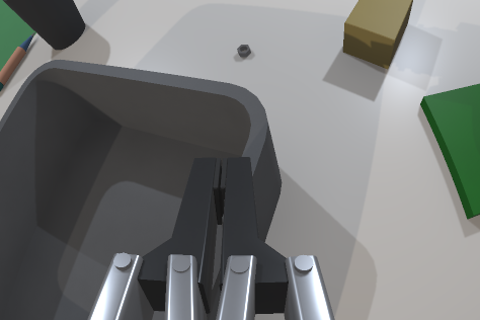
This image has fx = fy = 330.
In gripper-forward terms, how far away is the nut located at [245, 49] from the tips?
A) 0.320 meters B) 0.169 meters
B
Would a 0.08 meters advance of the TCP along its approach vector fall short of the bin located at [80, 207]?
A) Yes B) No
B
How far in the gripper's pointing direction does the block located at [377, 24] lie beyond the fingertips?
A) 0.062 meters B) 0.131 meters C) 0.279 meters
B
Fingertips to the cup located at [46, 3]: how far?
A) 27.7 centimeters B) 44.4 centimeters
A
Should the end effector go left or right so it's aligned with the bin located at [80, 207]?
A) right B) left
B
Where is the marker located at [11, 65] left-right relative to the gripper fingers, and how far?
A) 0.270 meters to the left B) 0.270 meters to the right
A
